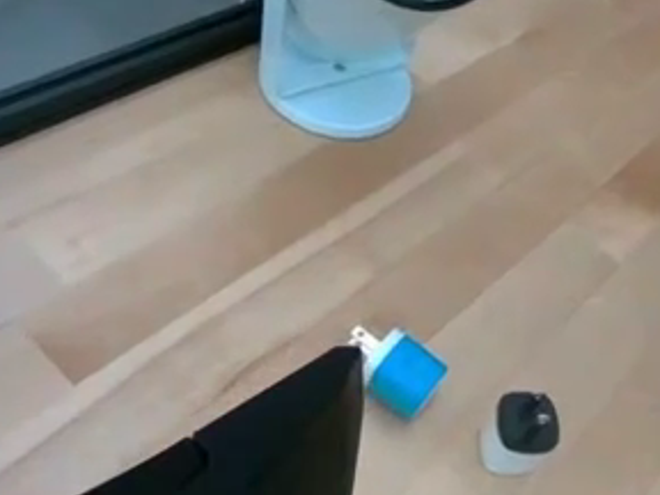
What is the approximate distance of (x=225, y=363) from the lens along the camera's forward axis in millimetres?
382

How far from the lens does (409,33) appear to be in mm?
419

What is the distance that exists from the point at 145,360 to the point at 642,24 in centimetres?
55.0

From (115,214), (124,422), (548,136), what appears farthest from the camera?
(548,136)

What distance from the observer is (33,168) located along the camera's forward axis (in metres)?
0.436

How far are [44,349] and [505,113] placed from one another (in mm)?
347

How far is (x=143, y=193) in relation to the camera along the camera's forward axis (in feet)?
1.441

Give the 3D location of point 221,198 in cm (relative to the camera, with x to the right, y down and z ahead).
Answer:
(-6.1, -2.9, 44.6)

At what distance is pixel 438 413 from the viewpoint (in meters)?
0.383

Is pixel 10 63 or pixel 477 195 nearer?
pixel 477 195

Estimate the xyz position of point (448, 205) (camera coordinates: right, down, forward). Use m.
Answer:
(0.077, -0.027, 0.474)

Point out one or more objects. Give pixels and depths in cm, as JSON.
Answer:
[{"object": "blue plug", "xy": [404, 374], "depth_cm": 36.0}]

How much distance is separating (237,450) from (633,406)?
1.264ft

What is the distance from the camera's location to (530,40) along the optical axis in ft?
1.993

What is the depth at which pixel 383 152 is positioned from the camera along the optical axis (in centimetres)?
49.3

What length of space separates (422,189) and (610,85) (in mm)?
228

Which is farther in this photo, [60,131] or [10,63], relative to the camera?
[10,63]

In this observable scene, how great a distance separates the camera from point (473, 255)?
45.2 cm
